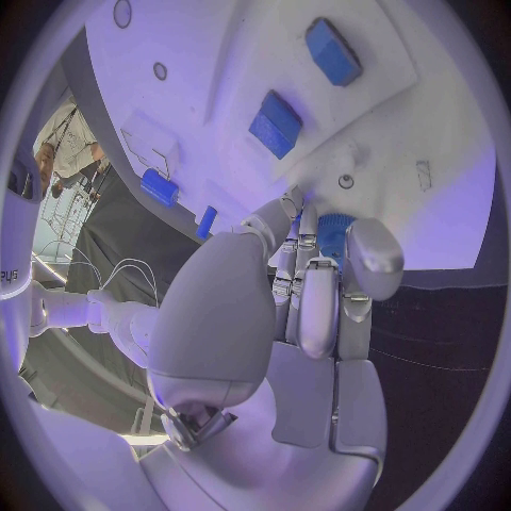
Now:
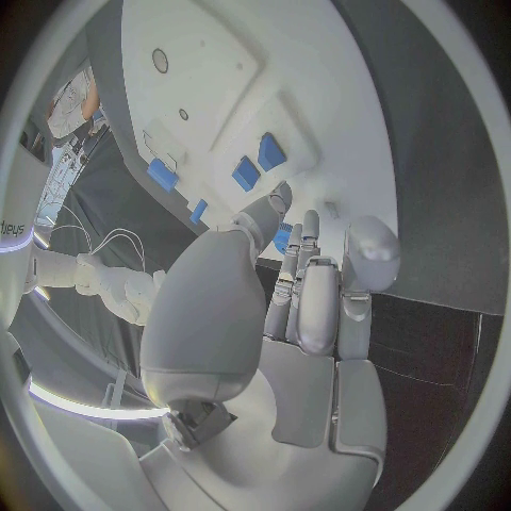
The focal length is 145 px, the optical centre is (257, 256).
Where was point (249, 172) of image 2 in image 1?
[282, 122]
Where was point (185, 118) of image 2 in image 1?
[163, 76]
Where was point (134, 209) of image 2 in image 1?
[146, 235]
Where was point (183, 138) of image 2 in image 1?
[170, 121]
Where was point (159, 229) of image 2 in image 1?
[173, 252]
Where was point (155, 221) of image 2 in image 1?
[169, 245]
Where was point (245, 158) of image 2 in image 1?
[270, 99]
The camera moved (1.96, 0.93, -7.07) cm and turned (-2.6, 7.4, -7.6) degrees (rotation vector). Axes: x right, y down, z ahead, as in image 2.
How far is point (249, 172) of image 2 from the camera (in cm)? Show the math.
In image 1: (282, 122)
Lens distortion: too large to triangulate
Depth by eye ≈ 13.0 cm
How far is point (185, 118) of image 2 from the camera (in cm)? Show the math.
In image 1: (163, 76)
Lens distortion: too large to triangulate
Depth by eye ≈ 11.7 cm
